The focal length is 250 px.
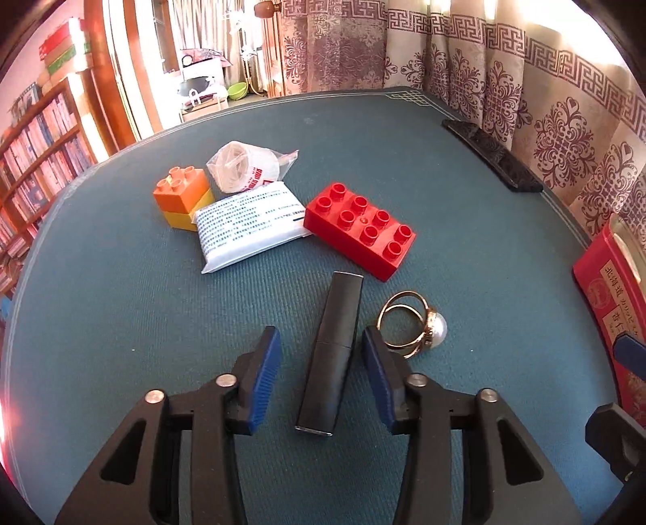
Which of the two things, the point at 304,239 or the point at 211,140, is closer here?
the point at 304,239

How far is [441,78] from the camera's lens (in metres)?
0.320

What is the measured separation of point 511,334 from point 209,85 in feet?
10.553

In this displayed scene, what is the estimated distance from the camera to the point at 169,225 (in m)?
0.178

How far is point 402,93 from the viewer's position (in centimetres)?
37.8

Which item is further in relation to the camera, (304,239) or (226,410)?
(304,239)

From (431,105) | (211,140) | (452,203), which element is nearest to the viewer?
(452,203)

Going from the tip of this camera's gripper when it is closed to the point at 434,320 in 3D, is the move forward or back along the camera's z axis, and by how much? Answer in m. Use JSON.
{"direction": "back", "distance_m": 0.023}

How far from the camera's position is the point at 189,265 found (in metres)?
0.158

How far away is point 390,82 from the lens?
39.3 cm

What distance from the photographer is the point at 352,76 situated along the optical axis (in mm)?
374

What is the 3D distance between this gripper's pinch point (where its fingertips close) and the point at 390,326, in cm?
4.0

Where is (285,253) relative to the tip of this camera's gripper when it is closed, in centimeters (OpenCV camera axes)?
(-2.2, -4.6, 3.1)

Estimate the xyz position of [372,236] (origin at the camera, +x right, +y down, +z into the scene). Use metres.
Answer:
(0.030, -0.019, 0.140)

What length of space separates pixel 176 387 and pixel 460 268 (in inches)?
7.67

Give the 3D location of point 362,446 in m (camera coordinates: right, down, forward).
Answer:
(0.021, 0.084, 0.096)

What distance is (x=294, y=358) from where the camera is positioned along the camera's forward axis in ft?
0.403

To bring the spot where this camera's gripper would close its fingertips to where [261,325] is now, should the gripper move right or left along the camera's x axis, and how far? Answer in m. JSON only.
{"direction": "left", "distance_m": 0.032}

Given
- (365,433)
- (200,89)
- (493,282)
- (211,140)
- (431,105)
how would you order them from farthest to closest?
1. (200,89)
2. (431,105)
3. (211,140)
4. (493,282)
5. (365,433)

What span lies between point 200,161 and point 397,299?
0.819 feet

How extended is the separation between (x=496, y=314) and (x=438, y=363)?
2.24 inches

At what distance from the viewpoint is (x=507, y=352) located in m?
0.116

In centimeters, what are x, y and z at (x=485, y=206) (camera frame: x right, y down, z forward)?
(15.6, -5.9, 18.9)

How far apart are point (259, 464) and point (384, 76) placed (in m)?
0.602

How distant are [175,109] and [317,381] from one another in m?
3.223

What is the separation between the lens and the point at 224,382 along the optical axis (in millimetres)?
75

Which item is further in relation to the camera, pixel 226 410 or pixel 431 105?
pixel 431 105
